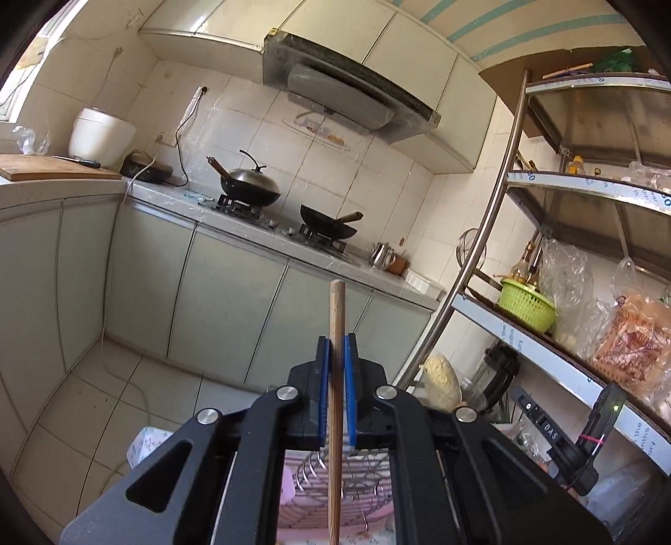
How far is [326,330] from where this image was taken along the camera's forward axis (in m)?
1.148

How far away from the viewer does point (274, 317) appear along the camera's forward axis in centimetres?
106.6

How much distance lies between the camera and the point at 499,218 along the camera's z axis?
1048mm

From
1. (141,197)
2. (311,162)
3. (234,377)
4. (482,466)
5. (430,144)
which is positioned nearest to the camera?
(482,466)

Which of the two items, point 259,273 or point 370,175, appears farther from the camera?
point 370,175

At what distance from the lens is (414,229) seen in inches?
66.43

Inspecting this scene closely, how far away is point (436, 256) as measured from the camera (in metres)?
1.403

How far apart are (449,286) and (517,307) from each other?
72.5cm

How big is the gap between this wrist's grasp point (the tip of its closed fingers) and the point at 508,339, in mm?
527

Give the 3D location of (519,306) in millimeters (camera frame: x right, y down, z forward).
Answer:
(450, 74, 514)

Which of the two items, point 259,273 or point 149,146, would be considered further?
point 149,146

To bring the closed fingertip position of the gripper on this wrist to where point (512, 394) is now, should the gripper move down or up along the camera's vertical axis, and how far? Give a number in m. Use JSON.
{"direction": "down", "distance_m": 0.116}

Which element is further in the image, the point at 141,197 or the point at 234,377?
the point at 234,377

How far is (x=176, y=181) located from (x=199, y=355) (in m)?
1.007

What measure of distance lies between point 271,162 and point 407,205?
0.939 metres

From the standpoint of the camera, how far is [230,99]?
118.6 centimetres

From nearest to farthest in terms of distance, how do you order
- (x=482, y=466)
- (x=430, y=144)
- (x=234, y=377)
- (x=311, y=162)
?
(x=482, y=466), (x=234, y=377), (x=430, y=144), (x=311, y=162)

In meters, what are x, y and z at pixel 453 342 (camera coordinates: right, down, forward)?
(0.546, 0.307, 1.089)

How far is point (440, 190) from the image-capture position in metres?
1.556

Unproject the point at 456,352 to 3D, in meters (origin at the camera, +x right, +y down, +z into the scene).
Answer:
(0.546, 0.346, 1.052)

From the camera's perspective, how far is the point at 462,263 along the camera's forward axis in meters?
0.700

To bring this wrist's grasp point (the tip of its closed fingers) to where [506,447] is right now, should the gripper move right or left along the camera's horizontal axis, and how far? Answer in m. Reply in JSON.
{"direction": "right", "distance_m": 0.047}

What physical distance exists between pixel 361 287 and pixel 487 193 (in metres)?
0.851

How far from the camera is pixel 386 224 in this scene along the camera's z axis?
5.513ft

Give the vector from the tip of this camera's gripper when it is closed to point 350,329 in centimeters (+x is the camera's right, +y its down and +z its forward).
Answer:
(6.7, 20.9, 104.5)

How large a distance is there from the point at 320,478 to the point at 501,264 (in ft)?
3.487

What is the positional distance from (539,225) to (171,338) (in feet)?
5.206
